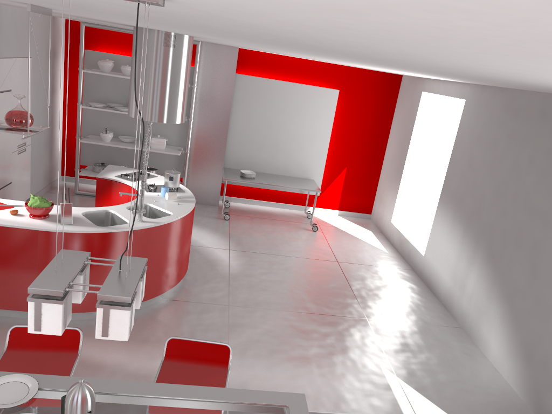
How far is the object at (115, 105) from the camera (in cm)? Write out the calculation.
Edge pixels: (106, 104), (123, 105)
True size ≈ 26.4 cm
Size in the image = √((123 − 106)² + (105 − 104)²) = 17 px
Focal length ≈ 480 px
Distance = focal length × true size / size in the image = 480 × 26.4 / 17 = 745.4 cm
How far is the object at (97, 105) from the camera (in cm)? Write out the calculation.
Edge pixels: (88, 103), (106, 106)
True size ≈ 26.7 cm
Size in the image = √((106 − 88)² + (106 − 103)²) = 18 px
Distance = focal length × true size / size in the image = 480 × 26.7 / 18 = 712.0 cm
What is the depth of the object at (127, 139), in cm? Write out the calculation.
Edge pixels: (118, 138), (135, 139)
True size ≈ 26.4 cm
Size in the image = √((135 − 118)² + (139 − 138)²) = 17 px
Distance = focal length × true size / size in the image = 480 × 26.4 / 17 = 745.4 cm
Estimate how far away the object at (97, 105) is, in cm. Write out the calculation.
Edge pixels: (88, 104), (106, 106)
True size ≈ 26.8 cm
Size in the image = √((106 − 88)² + (106 − 104)²) = 18 px
Distance = focal length × true size / size in the image = 480 × 26.8 / 18 = 714.7 cm
